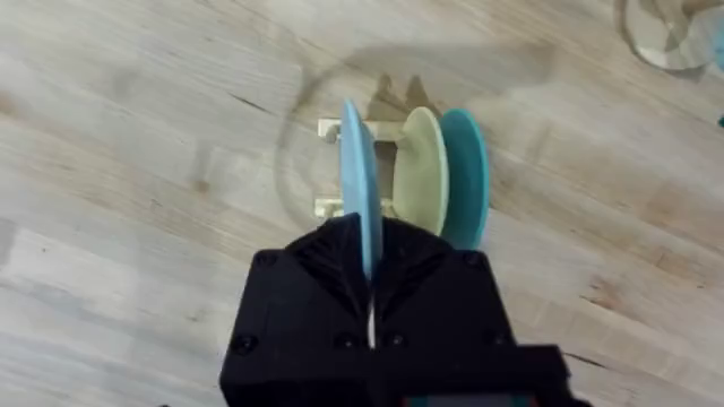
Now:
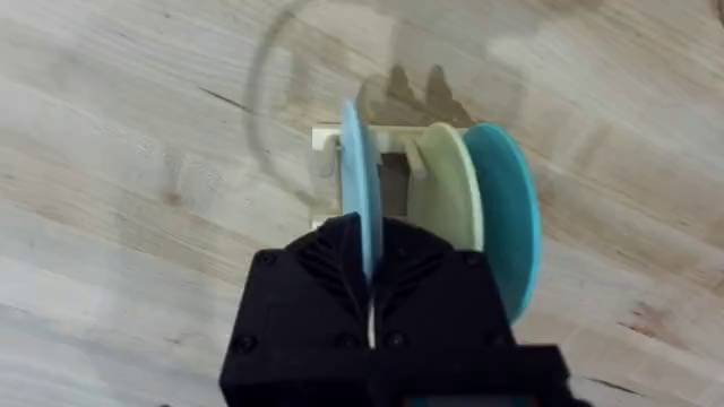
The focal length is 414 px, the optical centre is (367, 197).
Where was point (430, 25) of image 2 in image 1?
[408, 46]
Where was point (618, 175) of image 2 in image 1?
[564, 164]
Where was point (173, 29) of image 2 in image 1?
[212, 50]
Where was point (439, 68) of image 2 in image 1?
[417, 77]
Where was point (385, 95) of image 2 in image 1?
[375, 99]
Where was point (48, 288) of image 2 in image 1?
[87, 269]
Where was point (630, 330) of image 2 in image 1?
[591, 304]
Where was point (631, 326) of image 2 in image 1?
[592, 299]
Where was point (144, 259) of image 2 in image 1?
[173, 240]
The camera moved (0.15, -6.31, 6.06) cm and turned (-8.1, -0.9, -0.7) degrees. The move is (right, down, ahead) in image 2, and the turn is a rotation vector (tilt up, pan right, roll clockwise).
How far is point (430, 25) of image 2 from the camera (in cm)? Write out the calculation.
Match in image 1: (408, 46)
Lens distortion: small
With the camera's turn undone = (408, 46) rotated by (8.1, 0.9, 0.7) degrees = (420, -24)
Disparity in y = -24 − 25 = -49 px
Pixels from centre = -24 − 197 = -221 px
Depth = (focal length × move down − pixels from centre × move ahead) ÷ disparity = (414 × (-6.31) − (-221) × 6.06) ÷ (-49) = (-2612.34 − (-1339.26)) ÷ (-49) = -1273.08 ÷ (-49) = 26.0 cm
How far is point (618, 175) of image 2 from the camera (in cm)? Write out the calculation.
Match in image 1: (564, 164)
Lens distortion: small
With the camera's turn undone = (564, 164) rotated by (8.1, 0.9, 0.7) degrees = (577, 106)
Disparity in y = 106 − 175 = -69 px
Pixels from centre = 106 − 197 = -91 px
Depth = (focal length × move down − pixels from centre × move ahead) ÷ disparity = (414 × (-6.31) − (-91) × 6.06) ÷ (-69) = (-2612.34 − (-551.46)) ÷ (-69) = -2060.88 ÷ (-69) = 29.9 cm
